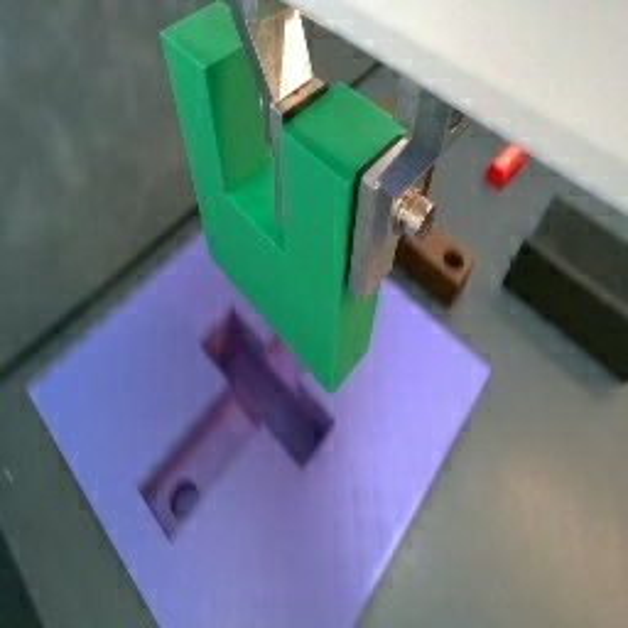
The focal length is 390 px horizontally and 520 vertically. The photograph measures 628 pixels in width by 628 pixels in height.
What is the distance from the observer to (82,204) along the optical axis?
343 millimetres

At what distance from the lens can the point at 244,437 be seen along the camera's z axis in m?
0.269

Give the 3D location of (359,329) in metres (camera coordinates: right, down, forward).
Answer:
(0.025, 0.005, 0.179)

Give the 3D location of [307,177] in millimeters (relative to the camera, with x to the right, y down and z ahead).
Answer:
(0, -34, 127)

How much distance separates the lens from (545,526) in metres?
0.278

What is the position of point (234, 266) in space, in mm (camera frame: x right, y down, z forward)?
(-40, -21, 213)

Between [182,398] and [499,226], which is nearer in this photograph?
[182,398]

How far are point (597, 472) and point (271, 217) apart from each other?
0.298 metres

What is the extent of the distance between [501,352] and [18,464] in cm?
40.2

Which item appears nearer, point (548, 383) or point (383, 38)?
point (383, 38)

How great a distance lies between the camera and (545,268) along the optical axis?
1.099 feet

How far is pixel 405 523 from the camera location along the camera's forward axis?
0.226m

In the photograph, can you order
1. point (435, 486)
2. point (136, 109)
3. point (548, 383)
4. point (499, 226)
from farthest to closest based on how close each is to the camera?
point (499, 226), point (136, 109), point (548, 383), point (435, 486)

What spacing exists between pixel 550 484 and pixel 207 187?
0.294m

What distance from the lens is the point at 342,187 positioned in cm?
11.7

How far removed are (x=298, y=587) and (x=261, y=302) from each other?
11.9 cm

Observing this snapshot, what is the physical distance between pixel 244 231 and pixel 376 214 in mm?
86

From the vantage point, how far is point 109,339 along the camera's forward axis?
276 mm

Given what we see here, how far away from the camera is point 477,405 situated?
319mm

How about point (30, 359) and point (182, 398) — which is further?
point (30, 359)

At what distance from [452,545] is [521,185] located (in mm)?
327

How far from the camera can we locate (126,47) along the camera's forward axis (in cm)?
35.7

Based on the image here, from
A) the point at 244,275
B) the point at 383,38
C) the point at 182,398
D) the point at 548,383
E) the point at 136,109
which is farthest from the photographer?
the point at 136,109
